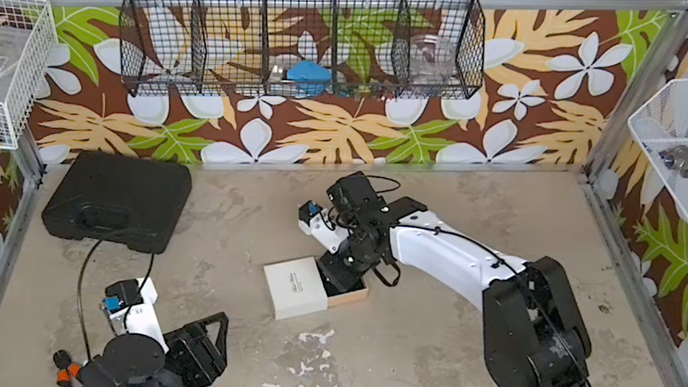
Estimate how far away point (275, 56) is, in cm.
102.2
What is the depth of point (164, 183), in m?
1.179
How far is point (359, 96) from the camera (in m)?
0.953
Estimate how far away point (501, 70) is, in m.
1.087
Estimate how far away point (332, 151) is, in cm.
124.3
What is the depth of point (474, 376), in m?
0.942
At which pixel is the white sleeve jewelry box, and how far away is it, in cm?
(295, 286), 100.7 cm
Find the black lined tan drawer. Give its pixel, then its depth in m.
(356, 290), 1.008 m
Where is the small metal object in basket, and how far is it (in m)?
(679, 158), 0.869 m
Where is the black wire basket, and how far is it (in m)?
(229, 30), 0.996 m
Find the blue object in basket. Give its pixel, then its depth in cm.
(310, 77), 95.6 cm
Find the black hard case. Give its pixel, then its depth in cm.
(117, 197), 112.5 cm
